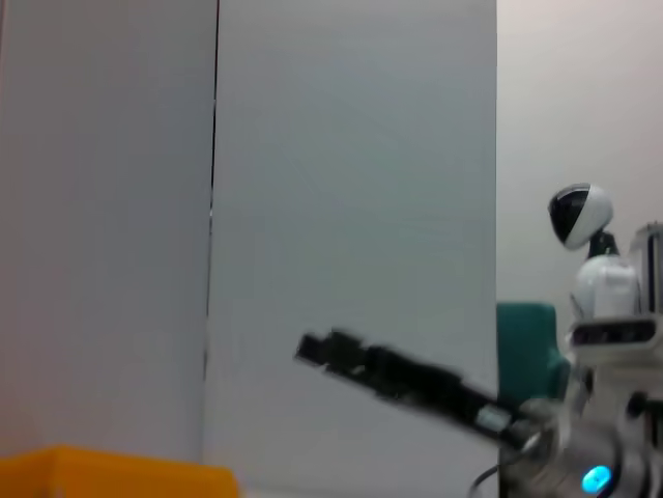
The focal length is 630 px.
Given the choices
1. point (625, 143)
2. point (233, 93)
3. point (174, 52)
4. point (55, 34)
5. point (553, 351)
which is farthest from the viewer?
point (625, 143)

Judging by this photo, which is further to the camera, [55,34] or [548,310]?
[548,310]

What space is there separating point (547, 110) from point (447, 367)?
216.3cm

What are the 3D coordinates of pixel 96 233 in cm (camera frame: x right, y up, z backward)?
(-23.5, 1.8, -65.6)

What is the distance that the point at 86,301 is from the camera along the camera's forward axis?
640 mm

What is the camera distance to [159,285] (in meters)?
0.769

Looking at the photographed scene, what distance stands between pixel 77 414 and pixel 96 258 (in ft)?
0.511

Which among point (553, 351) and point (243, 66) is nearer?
point (243, 66)

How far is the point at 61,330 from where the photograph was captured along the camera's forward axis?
1.982 feet

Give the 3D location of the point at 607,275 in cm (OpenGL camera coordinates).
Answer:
(82.8, -7.0, -186.2)

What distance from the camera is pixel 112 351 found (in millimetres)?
680

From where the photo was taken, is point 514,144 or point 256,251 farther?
point 514,144

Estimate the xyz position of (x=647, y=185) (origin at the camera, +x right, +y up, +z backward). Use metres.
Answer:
(1.298, 0.266, -2.557)

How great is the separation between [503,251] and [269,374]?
1.981 m

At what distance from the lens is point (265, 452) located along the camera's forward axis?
860mm

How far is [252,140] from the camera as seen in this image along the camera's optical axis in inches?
35.80

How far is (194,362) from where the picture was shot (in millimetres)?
856

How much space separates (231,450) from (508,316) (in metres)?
1.117

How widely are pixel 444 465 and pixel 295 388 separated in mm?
216

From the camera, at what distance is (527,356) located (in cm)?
172.6

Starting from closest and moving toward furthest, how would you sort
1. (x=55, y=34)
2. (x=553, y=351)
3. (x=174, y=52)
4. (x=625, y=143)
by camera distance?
(x=55, y=34)
(x=174, y=52)
(x=553, y=351)
(x=625, y=143)

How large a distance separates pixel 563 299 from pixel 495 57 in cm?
194.0

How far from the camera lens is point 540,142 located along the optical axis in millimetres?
2676
